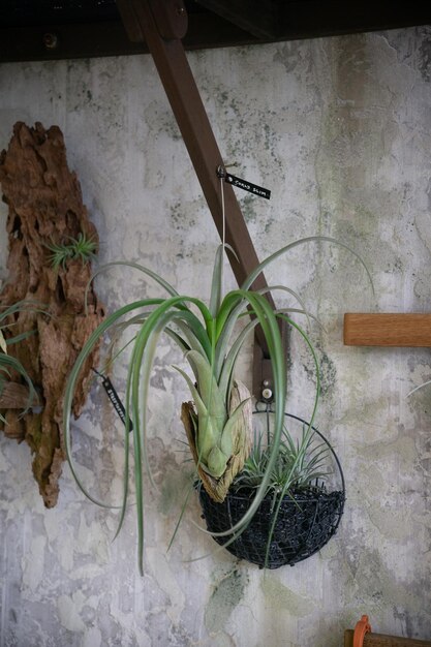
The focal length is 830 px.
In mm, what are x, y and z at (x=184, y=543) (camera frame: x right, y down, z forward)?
(-92, 655, 2479)

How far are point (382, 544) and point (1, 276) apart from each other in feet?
4.78

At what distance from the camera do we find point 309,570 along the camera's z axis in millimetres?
2338

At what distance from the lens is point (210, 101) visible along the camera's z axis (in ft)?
8.11

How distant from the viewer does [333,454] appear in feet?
7.53

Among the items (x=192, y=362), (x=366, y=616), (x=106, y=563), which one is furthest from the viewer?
(x=106, y=563)

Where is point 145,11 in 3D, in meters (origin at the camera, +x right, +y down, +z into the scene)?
(-0.16, -0.70, 1.87)

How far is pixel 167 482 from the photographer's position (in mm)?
2510

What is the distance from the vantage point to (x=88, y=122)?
2.63 meters

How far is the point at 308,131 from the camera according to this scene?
2363mm

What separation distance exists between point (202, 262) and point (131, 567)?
0.96 meters

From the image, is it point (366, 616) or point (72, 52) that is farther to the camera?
point (72, 52)

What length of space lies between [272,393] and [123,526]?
0.63 meters

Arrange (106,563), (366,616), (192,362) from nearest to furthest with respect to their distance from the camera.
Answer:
(192,362) → (366,616) → (106,563)

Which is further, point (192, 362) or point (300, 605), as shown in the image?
point (300, 605)

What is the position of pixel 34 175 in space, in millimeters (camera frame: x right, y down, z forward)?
(-544, -446, 2502)

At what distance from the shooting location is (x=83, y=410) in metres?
2.62

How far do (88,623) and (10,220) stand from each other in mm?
1275

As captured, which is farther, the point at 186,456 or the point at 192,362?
the point at 186,456

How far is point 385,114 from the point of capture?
2285 mm

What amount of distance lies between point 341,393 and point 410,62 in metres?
0.92

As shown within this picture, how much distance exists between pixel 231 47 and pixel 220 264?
89 cm

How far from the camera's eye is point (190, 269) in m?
2.49
